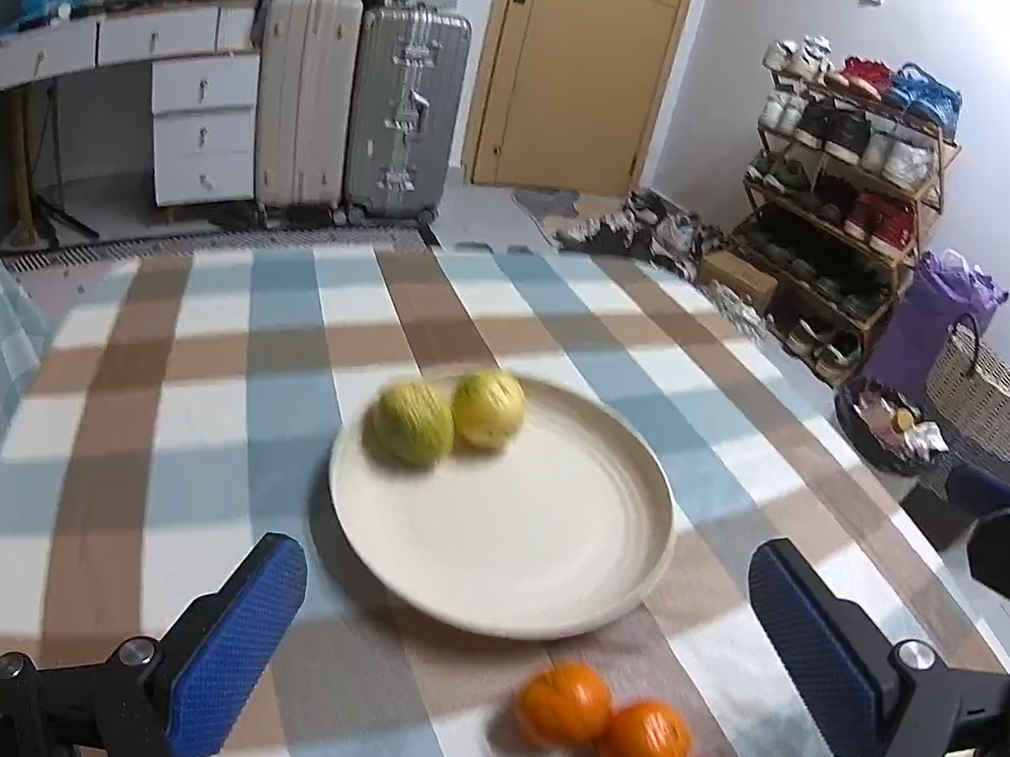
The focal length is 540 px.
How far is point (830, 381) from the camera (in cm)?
170.3
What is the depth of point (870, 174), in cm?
142.4
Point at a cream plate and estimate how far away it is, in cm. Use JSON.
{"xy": [542, 539], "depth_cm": 34.9}
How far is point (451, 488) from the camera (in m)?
0.366
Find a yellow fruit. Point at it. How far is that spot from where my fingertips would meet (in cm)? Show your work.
Where the fingertips would meet: pixel (526, 523), depth ~ 13.1 cm
Yellow fruit: pixel (489, 402), depth ~ 37.9 cm
Forward = object depth - fingertip depth = 37.9 - 13.1 = 24.8 cm
Right of the fingertips ~ -2.6 cm
Down from the fingertips ~ -2.2 cm
Total distance = sqrt(forward**2 + right**2 + down**2) = sqrt(24.8**2 + (-2.6)**2 + (-2.2)**2) = 25.0 cm
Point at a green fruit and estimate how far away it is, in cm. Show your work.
Position in the image: (412, 425)
Edges: (402, 384), (423, 467)
Size in pixels = sqrt((423 - 402)**2 + (467 - 384)**2) = 86 px
Actual size ~ 5.9 cm
Distance from the camera = focal length * actual size / size in pixels = 540 * 5.9 / 86 = 37.0 cm
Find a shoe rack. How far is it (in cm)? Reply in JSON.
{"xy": [928, 199], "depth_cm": 137.9}
